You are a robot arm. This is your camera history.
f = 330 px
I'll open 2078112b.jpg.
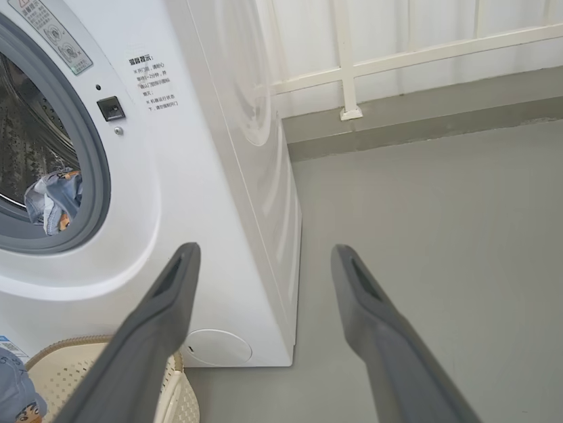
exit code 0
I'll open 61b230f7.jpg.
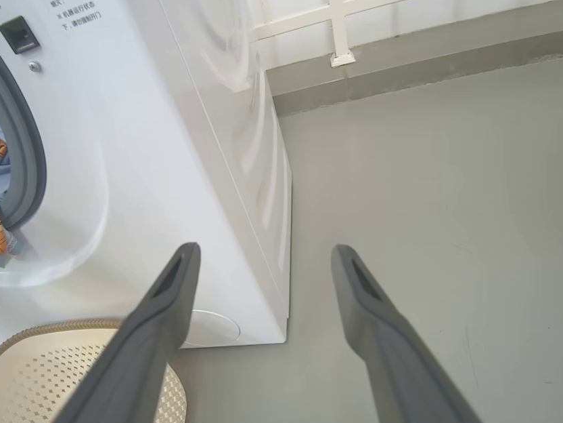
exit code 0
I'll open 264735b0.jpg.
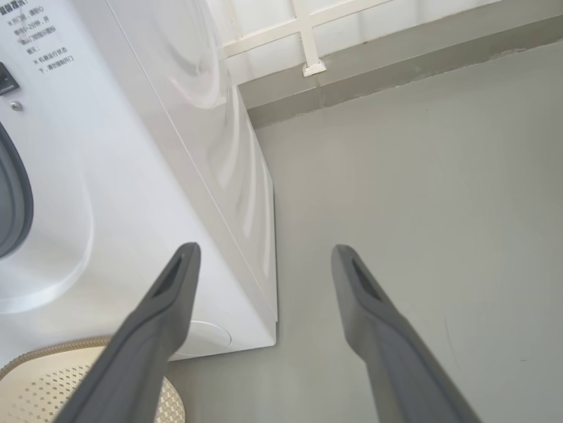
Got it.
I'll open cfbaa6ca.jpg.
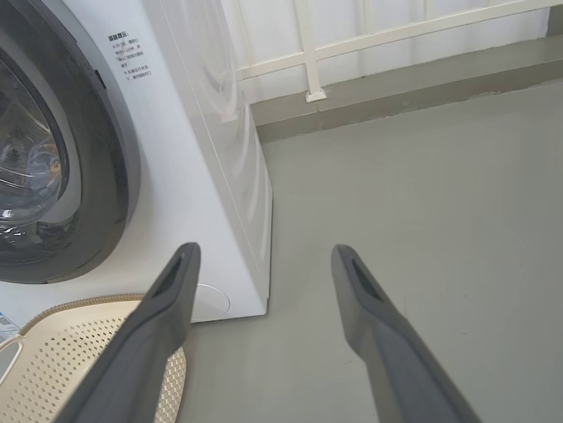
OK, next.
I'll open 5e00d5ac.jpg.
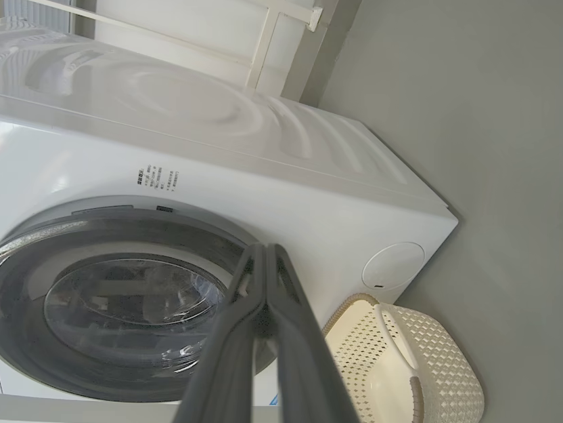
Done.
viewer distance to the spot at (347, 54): 94 cm
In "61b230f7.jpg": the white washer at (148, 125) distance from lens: 23 cm
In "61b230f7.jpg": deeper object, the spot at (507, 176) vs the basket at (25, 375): The spot at (507, 176)
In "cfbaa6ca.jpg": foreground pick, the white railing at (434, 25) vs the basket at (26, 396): The basket
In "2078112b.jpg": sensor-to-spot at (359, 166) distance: 94 cm
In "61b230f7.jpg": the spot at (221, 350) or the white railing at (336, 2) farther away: The white railing at (336, 2)
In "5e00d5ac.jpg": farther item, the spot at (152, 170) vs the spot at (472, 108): The spot at (472, 108)
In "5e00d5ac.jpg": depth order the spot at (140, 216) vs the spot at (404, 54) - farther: The spot at (404, 54)
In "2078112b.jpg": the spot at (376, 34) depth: 93 cm
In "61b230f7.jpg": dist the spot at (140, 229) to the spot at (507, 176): 59 cm
